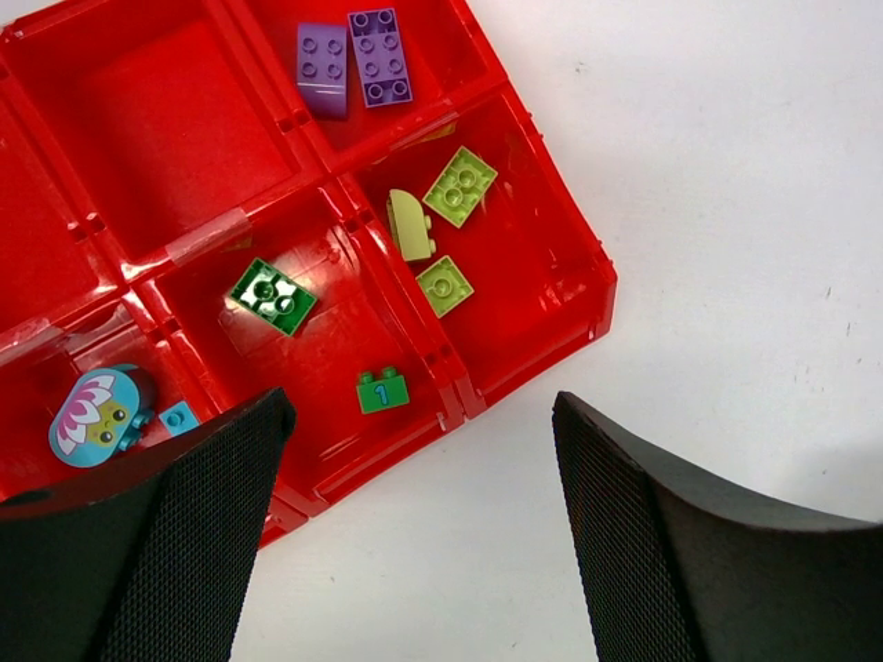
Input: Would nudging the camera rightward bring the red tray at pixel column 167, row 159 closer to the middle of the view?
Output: no
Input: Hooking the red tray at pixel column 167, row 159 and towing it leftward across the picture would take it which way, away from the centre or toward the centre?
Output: away from the centre
